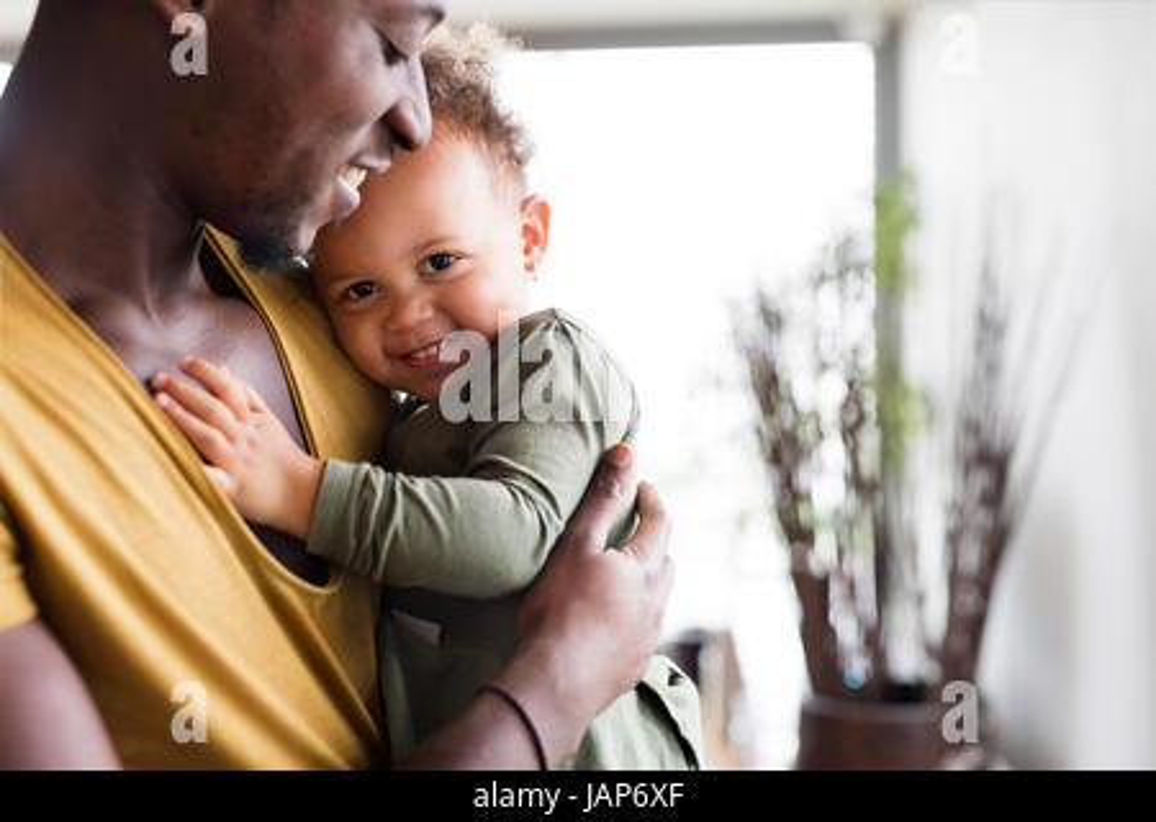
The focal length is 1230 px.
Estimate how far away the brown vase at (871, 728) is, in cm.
311.1
